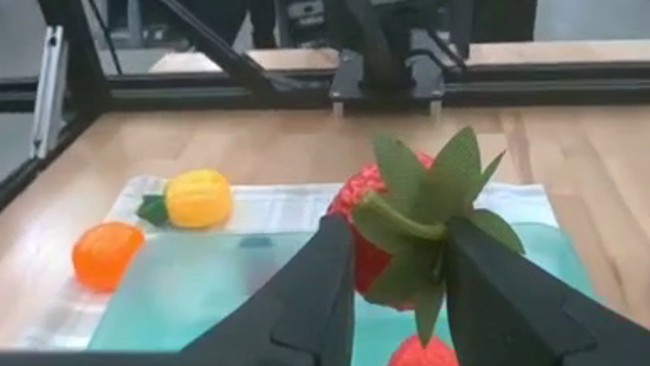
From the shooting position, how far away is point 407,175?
112 mm

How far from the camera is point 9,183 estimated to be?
1.793 feet

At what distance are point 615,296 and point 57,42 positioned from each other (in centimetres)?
60.2

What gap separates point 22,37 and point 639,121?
358.2 cm

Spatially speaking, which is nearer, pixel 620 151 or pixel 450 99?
pixel 620 151

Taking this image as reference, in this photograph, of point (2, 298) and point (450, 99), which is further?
point (450, 99)

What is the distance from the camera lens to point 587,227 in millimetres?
418

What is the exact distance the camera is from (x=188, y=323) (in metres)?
0.366

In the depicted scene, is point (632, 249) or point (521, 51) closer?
point (632, 249)

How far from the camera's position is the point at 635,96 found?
56.9 centimetres

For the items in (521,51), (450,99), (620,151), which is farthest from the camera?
(521,51)

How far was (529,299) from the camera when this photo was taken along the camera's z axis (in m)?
0.071

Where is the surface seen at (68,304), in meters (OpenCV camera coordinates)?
(-0.179, 0.085, 0.387)

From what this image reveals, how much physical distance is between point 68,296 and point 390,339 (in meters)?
0.230

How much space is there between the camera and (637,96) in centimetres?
56.9

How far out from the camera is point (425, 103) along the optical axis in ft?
1.940

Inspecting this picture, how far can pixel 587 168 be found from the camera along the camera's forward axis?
1.587 ft

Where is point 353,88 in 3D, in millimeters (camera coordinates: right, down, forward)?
(32, -107, 608)

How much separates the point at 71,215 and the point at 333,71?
13.28 inches

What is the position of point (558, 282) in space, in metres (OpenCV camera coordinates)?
(0.033, 0.014, 0.077)

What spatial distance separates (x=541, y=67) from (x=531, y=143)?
0.470ft

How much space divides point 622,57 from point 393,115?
0.298 m

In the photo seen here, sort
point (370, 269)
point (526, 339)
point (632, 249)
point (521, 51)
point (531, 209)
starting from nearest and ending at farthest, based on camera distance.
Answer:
point (526, 339)
point (370, 269)
point (632, 249)
point (531, 209)
point (521, 51)
